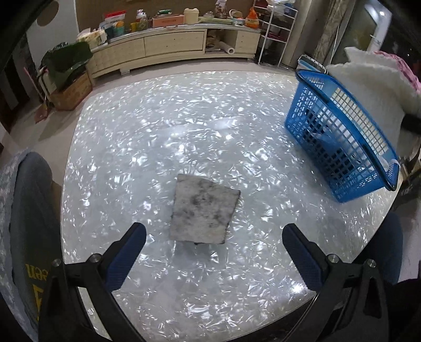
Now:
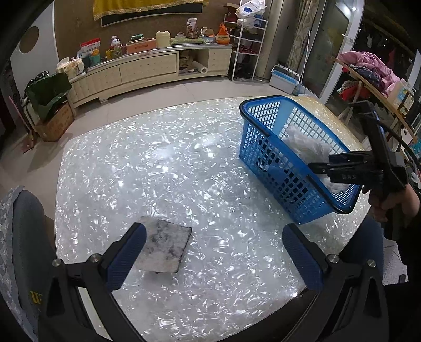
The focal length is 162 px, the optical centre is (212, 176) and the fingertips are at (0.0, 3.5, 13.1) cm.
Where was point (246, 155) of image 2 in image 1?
[294, 124]
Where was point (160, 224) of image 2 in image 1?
[203, 183]
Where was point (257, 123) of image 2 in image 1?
[316, 89]
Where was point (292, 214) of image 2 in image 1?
[334, 191]
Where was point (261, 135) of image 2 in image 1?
[318, 102]
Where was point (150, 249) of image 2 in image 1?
[189, 213]
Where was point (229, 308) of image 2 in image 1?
[273, 290]
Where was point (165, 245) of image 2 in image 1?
[209, 209]
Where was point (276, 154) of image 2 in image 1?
[327, 124]
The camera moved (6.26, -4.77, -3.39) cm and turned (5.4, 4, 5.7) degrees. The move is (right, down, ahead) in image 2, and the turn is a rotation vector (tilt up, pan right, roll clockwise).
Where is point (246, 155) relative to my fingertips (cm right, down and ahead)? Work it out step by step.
Same point in image 1: (294, 124)
Lens distortion: too large to triangulate
Depth by eye ≈ 33.4 cm
Right of the camera ≈ 7.2 cm
Down from the camera ≈ -4.5 cm
From the fingertips = (right, down, depth) - fingertips = (7.2, -4.5, 33.4) - (0.0, 3.5, 13.1) = (7.2, -8.0, 20.3) cm
Between the fingers? no
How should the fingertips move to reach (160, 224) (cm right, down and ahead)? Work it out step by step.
Same point in image 1: (203, 183)
Lens distortion: too large to triangulate
Depth by eye ≈ 25.5 cm
Right of the camera ≈ -8.9 cm
Down from the camera ≈ 8.1 cm
From the fingertips = (right, down, depth) - fingertips = (-8.9, 8.1, 25.5) - (0.0, 3.5, 13.1) = (-8.9, 4.6, 12.4) cm
Between the fingers? no
